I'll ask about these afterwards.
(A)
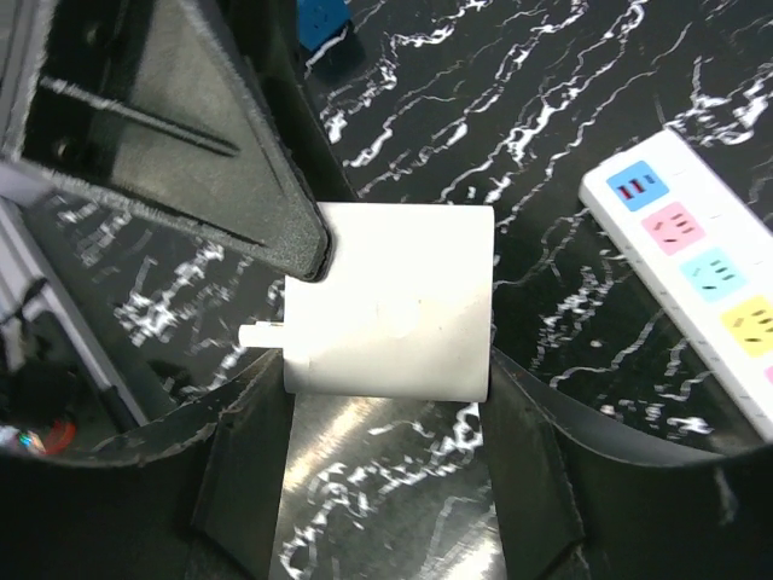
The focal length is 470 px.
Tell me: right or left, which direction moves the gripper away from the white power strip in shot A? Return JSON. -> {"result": "left"}
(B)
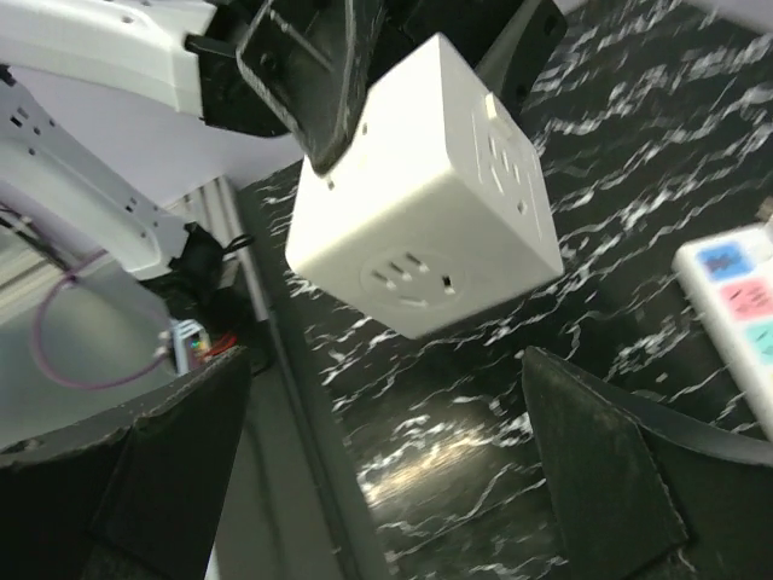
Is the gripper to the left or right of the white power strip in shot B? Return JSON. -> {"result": "left"}
